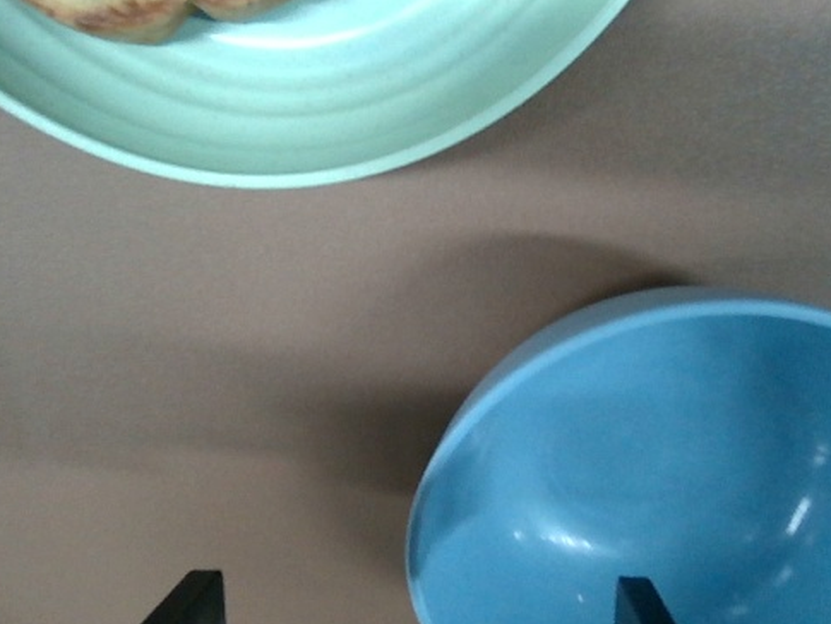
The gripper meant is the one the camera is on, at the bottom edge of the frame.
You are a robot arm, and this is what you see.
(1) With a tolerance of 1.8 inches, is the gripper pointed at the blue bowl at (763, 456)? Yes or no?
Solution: no
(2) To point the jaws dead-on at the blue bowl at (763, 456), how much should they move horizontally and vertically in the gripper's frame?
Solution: 3.9 inches to the right / 1.2 inches up
